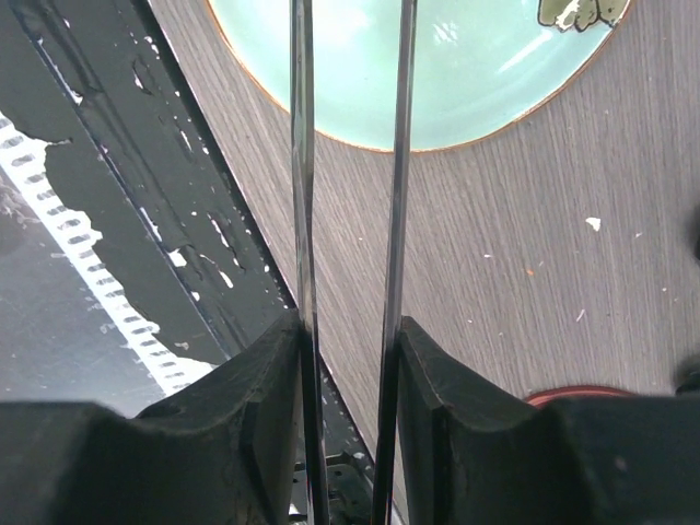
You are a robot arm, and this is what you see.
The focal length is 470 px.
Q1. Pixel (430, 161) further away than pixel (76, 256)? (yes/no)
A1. no

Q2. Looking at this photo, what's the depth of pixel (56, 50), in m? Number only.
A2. 0.252

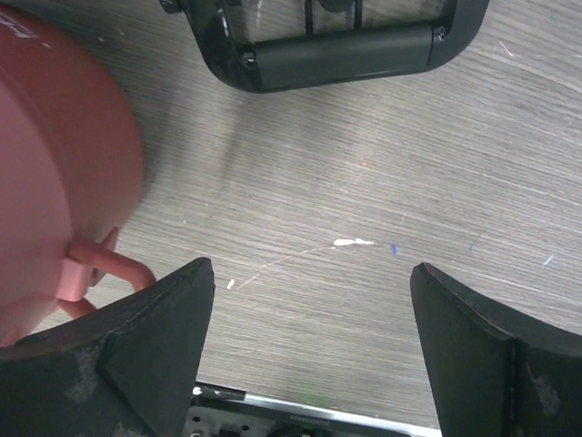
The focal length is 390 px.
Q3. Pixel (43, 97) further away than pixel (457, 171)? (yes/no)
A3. no

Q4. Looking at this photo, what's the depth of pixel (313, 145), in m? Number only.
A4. 0.238

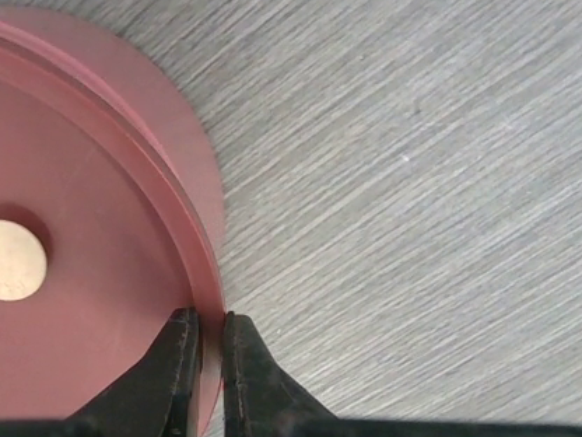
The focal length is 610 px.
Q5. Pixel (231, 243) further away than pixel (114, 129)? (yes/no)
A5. yes

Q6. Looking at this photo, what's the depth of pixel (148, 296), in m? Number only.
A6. 0.145

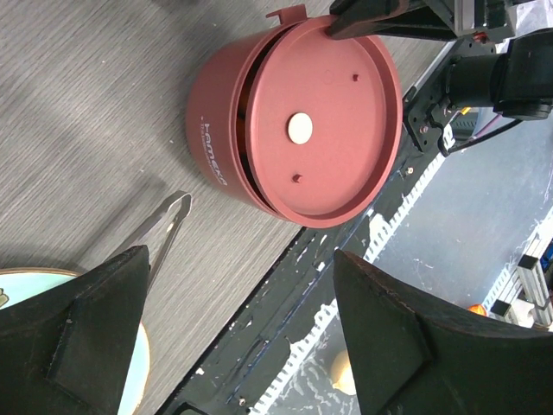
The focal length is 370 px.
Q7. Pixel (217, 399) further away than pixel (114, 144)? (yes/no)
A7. yes

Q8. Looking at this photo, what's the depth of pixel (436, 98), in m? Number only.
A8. 0.499

